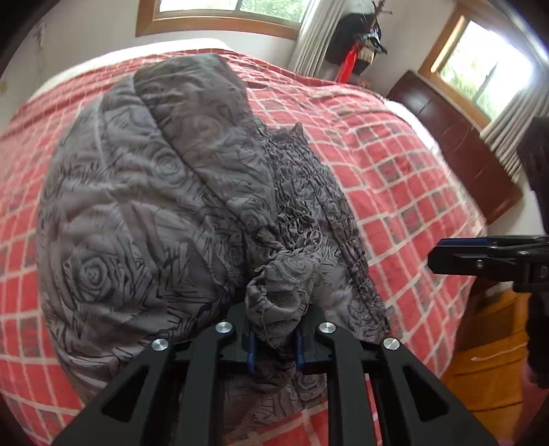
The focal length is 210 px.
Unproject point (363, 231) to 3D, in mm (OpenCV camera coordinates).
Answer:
(109, -2, 242)

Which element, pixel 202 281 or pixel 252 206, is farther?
pixel 252 206

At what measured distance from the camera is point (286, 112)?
13.58 inches

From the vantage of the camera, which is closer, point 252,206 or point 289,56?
point 252,206

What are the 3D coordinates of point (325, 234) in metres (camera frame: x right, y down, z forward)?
(0.039, 0.001, 0.159)

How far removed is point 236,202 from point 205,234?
24mm

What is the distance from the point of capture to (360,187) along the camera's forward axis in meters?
0.286

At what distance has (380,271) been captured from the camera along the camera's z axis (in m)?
0.220

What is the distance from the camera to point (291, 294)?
0.085m

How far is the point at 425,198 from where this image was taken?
32.6 centimetres

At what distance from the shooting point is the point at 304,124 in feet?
1.109

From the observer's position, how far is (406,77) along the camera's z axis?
4.931ft

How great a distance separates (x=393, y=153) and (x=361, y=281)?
1.100ft

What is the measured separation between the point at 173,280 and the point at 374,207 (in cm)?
27.2

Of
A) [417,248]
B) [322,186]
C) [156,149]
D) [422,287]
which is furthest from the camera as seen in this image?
[417,248]

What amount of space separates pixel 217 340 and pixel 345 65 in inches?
92.24

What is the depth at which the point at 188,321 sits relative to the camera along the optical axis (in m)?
0.081

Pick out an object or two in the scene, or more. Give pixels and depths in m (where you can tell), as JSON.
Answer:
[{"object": "red checked bedspread", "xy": [394, 178], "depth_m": 0.342}, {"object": "grey rose-patterned garment", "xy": [164, 213], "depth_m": 0.088}, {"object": "dark wooden dresser", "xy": [456, 148]}]
